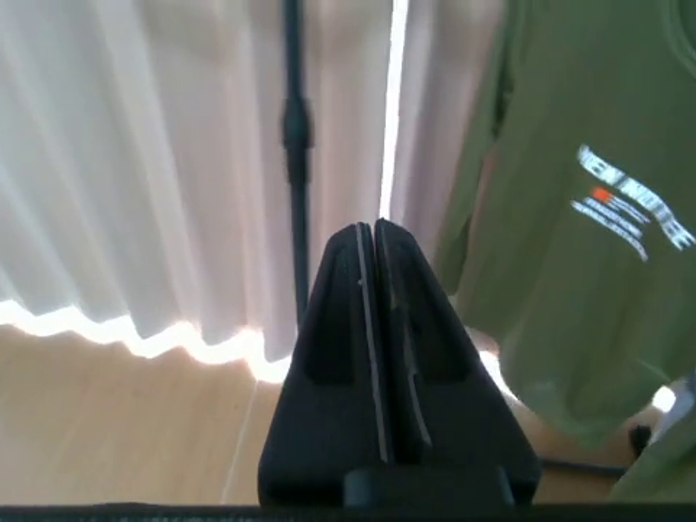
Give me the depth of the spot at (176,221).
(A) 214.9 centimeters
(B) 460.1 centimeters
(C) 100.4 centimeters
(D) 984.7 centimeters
(C) 100.4 centimeters

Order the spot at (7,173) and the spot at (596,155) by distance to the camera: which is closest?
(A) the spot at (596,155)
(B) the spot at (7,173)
(A) the spot at (596,155)

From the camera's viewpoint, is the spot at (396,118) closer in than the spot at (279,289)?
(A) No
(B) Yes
(B) Yes

